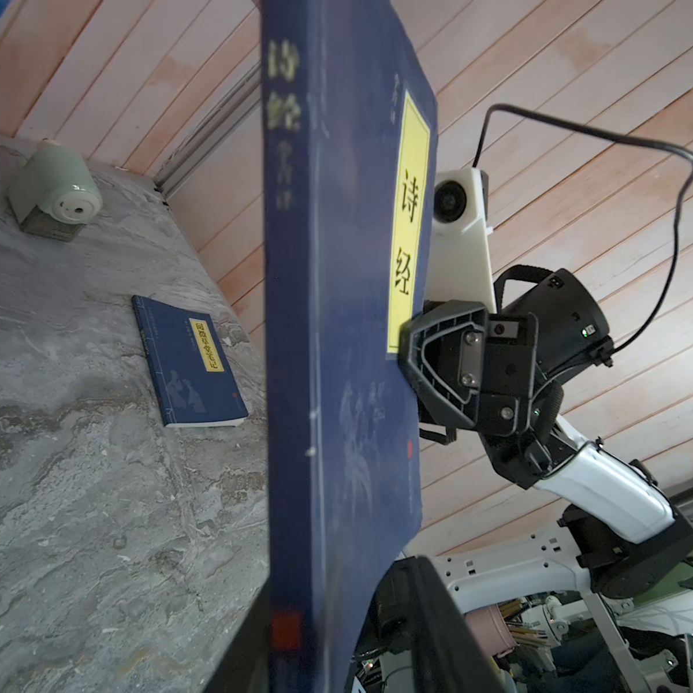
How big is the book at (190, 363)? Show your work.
Actual size ~ 17.9 cm
Opposite edges: (175, 307), (208, 426)
Size in pixels = sqrt((208 - 175)**2 + (426 - 307)**2) = 123 px
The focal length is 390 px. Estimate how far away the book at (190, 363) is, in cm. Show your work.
Depth = focal length * actual size / size in pixels = 390 * 17.9 / 123 = 56.8 cm
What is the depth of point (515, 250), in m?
0.695
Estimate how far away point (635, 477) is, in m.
0.384
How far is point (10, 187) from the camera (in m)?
0.434
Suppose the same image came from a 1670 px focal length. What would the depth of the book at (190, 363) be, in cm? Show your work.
Depth = focal length * actual size / size in pixels = 1670 * 17.9 / 123 = 243.0 cm
